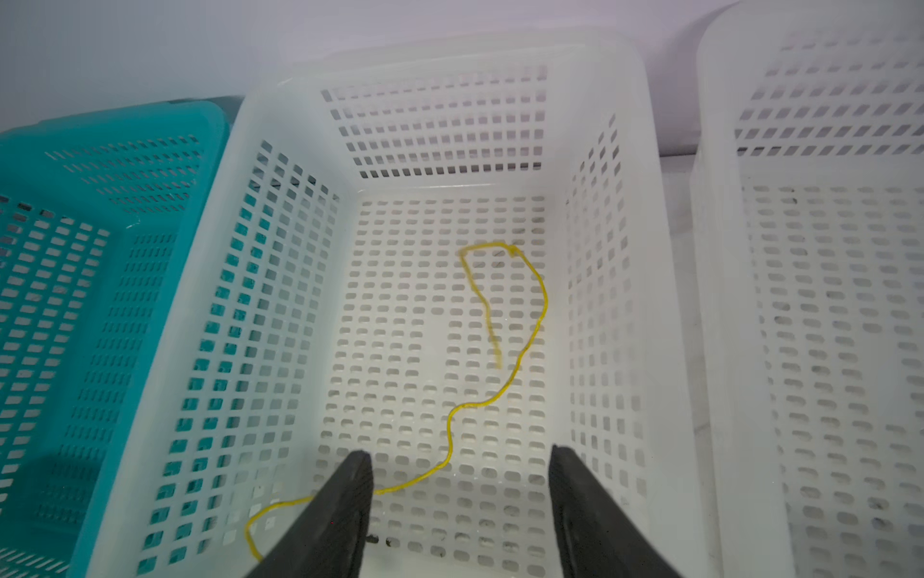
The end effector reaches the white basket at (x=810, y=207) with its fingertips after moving 25.8 cm right, 2.6 cm up and 16.5 cm forward.
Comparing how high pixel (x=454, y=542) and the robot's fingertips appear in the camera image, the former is lower.
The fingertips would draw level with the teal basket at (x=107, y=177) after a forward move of 25.6 cm.
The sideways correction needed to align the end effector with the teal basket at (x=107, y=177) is 32.7 cm left.
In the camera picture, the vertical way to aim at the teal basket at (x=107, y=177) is up.
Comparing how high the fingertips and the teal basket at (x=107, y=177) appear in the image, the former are lower.
